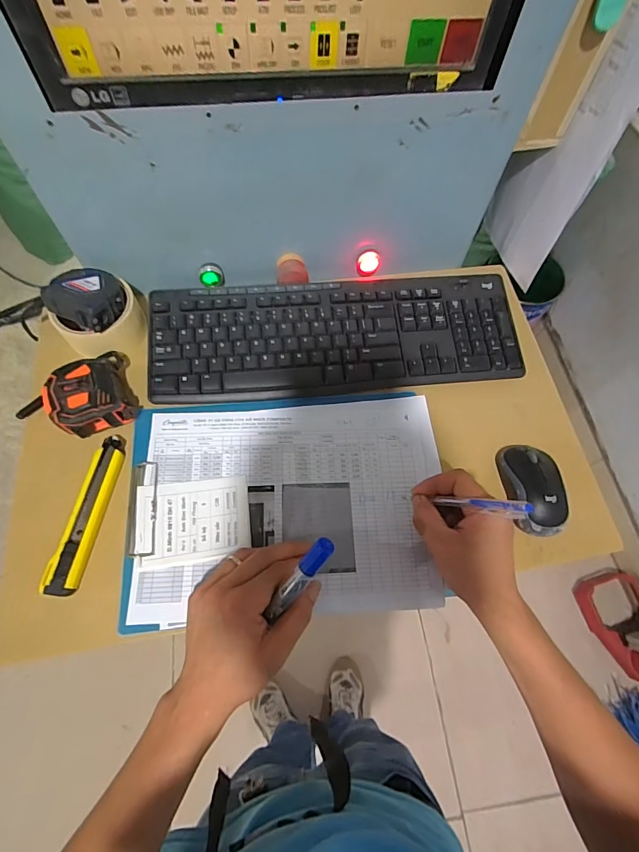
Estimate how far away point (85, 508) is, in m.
0.39
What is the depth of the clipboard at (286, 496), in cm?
41.6
